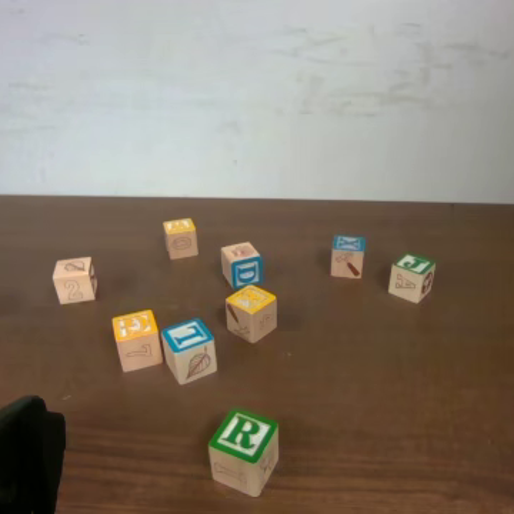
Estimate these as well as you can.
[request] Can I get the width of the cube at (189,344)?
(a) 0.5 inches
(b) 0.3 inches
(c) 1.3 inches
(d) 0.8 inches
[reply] c
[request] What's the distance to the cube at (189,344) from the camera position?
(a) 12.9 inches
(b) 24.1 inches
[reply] a
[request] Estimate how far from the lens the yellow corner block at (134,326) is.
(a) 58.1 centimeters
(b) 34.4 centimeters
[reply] b
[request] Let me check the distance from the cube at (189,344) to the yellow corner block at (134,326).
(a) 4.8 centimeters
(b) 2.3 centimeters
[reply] a
